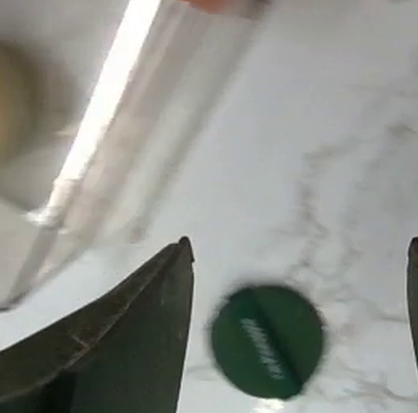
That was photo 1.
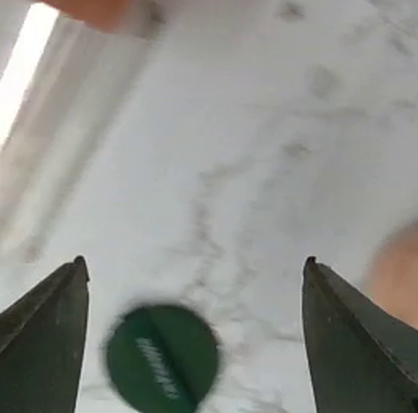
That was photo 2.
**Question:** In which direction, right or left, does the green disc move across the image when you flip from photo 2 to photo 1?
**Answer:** Right.

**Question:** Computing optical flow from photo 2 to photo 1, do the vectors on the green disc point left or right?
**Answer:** Right.

